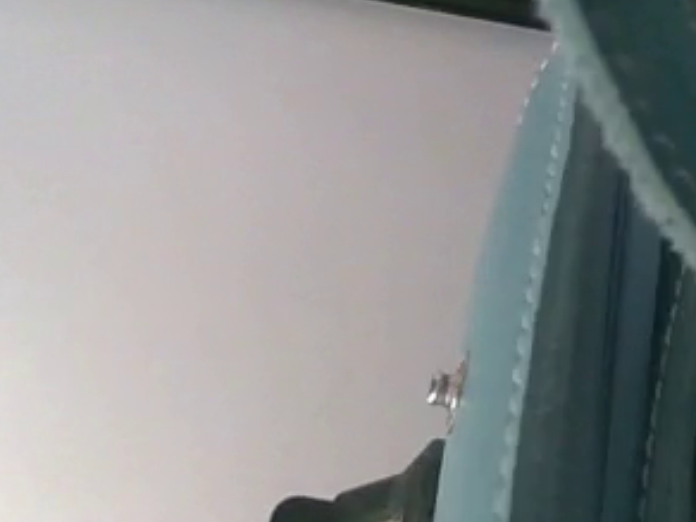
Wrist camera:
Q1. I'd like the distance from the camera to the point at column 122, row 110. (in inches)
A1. Somewhere near 34.5 inches.

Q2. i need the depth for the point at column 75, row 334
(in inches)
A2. Looks like 31.9 inches.

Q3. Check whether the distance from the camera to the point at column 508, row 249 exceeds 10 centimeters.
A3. No

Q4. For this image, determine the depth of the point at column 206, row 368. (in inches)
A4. Roughly 32.0 inches.

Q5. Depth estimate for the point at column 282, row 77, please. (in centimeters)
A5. Depth: 90.8 centimeters.

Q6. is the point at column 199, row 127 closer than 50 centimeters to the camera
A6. No

